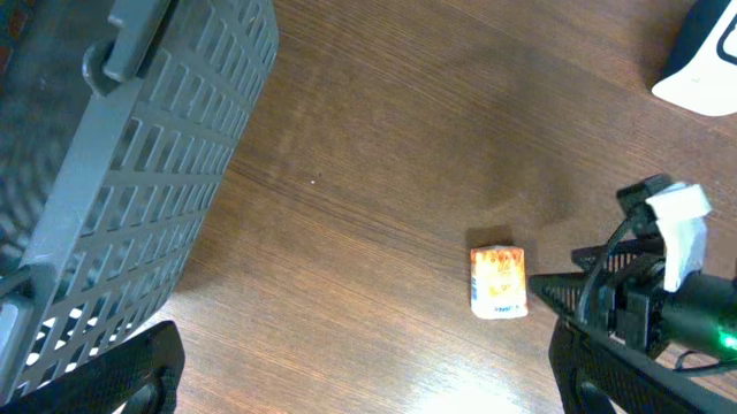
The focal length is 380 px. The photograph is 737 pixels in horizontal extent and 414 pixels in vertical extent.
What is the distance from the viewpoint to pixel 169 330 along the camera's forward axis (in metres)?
0.091

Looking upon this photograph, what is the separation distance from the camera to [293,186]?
1.370 ft

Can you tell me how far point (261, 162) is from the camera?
41.6 cm

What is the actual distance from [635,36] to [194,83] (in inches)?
18.55

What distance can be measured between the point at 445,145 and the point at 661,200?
0.210 metres

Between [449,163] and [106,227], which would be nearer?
[106,227]

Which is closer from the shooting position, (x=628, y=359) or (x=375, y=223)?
(x=628, y=359)

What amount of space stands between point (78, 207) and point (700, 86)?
1.758 feet

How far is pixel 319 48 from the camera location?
1.359 ft

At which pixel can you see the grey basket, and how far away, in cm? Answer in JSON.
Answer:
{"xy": [127, 173], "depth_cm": 20.0}

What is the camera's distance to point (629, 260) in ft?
1.030

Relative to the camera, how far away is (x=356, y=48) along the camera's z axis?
0.415 metres

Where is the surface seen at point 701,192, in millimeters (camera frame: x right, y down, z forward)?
(236, -11, 263)

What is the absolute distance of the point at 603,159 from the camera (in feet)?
1.400

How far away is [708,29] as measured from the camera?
36.6cm

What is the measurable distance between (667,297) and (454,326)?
208 millimetres

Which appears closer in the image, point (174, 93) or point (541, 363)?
point (174, 93)

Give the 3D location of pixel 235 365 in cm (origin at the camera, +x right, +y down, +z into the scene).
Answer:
(-15.3, 17.9, 42.3)
